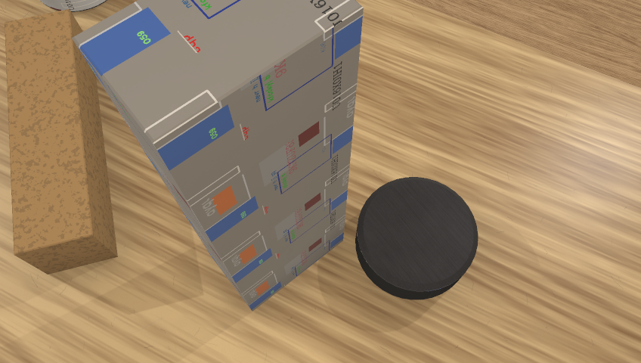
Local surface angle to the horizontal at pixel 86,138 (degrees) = 90
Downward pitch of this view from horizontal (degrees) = 65
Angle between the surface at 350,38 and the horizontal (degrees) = 90
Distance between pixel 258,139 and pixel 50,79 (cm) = 29
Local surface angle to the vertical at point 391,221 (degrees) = 90
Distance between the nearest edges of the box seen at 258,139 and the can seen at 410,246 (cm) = 1
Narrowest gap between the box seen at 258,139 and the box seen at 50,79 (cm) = 7
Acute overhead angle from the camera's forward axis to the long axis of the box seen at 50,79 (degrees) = 14
